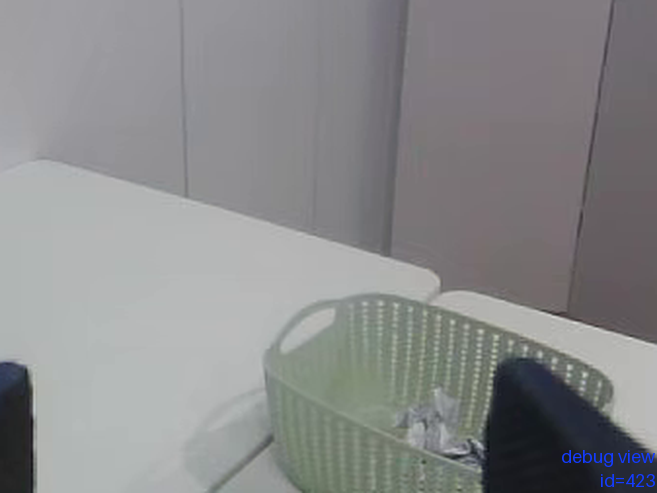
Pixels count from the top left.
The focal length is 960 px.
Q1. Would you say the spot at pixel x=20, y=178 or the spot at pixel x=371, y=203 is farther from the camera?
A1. spot at pixel x=371, y=203

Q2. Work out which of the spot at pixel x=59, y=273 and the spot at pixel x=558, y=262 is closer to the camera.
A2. spot at pixel x=59, y=273

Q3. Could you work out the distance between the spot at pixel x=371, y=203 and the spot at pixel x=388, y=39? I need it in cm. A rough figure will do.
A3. 38

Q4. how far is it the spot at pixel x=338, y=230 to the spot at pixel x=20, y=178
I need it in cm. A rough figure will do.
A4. 100

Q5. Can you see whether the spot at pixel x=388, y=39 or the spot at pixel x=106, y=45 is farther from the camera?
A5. spot at pixel x=388, y=39

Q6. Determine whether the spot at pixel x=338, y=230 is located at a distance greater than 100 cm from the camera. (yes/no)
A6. yes

